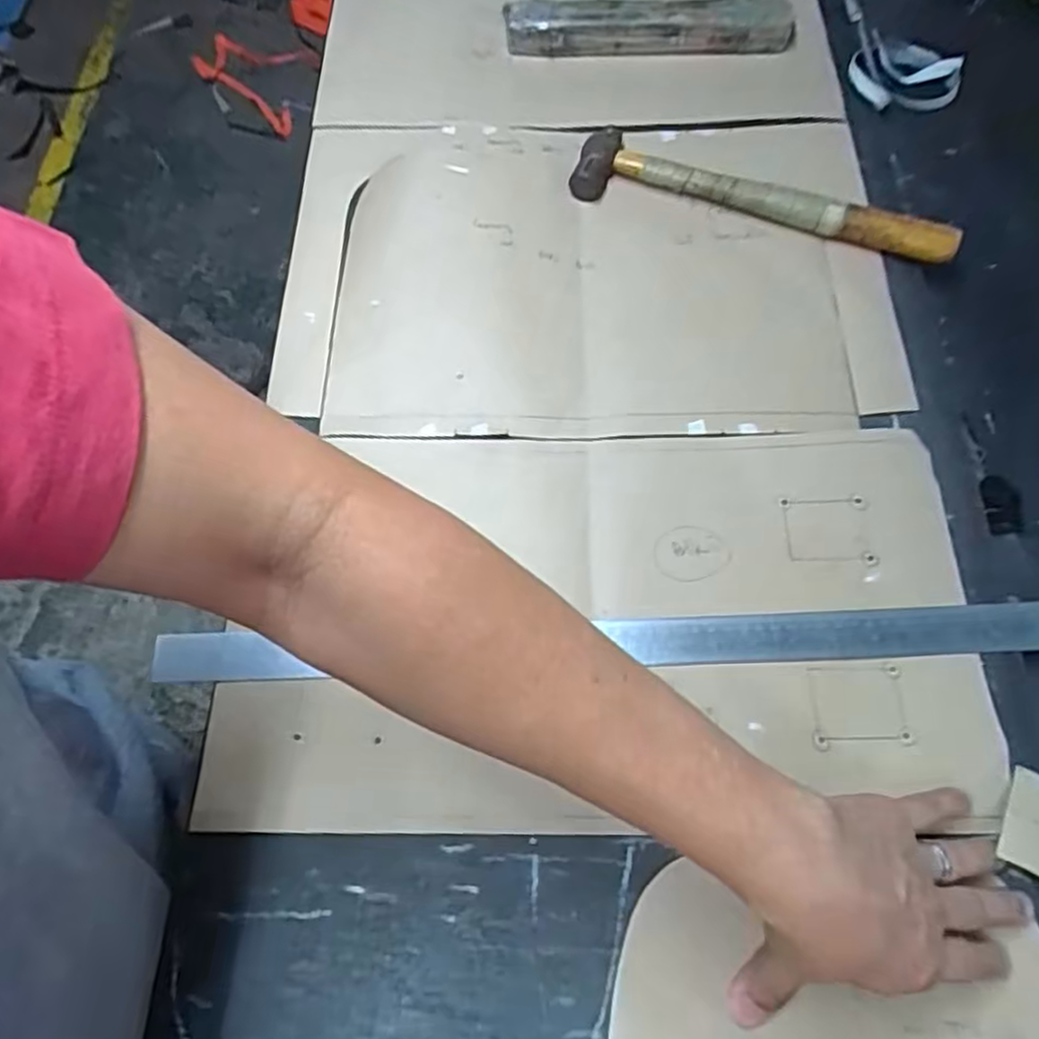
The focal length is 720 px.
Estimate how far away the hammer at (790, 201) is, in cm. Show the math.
Edge pixels: (576, 164), (963, 234)
Physical size parallel to the image plane ≈ 32.4 cm
Apparent size = √((963 - 576)² + (234 - 164)²) = 393 px
Distance = focal length · physical size / apparent size = 720 · 32.4 / 393 = 59.4 cm
